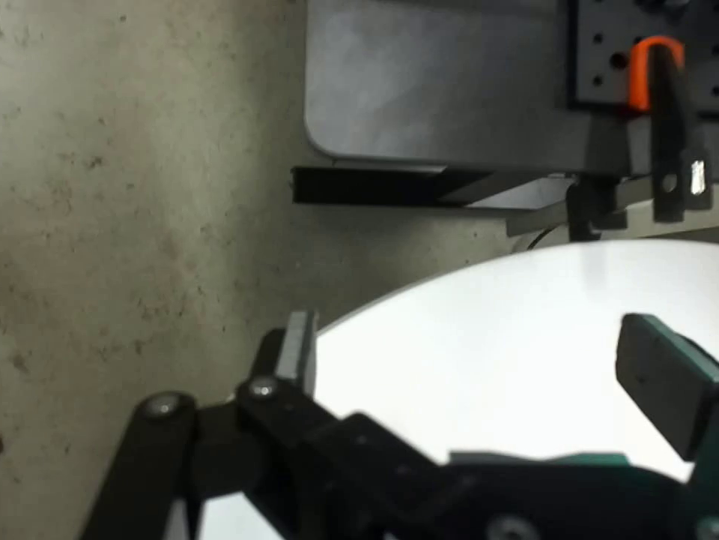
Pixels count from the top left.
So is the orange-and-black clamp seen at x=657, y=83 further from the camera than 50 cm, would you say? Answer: No
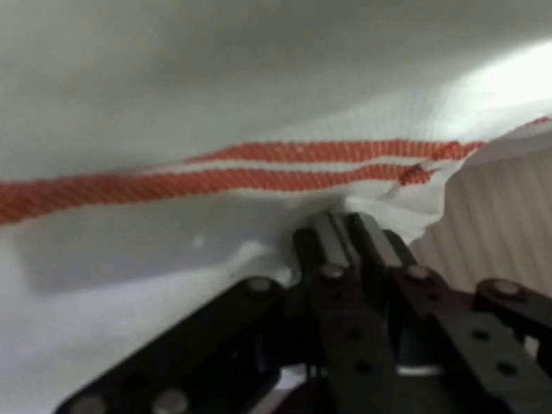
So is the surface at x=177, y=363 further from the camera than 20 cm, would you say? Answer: No
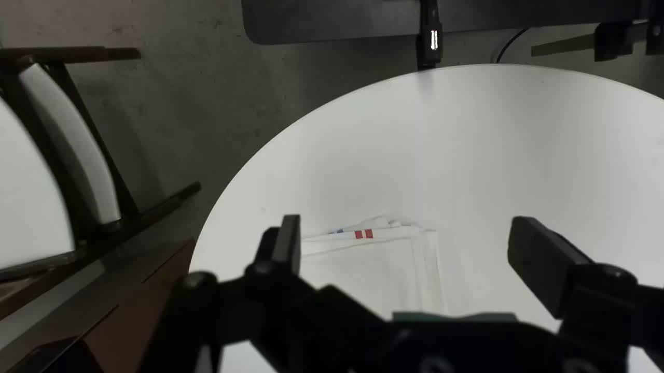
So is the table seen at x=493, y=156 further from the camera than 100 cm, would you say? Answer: No
